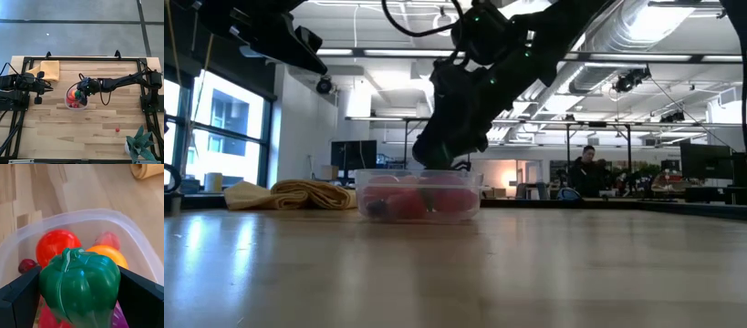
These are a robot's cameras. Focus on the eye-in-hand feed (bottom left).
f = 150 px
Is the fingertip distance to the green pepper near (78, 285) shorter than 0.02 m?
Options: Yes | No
No
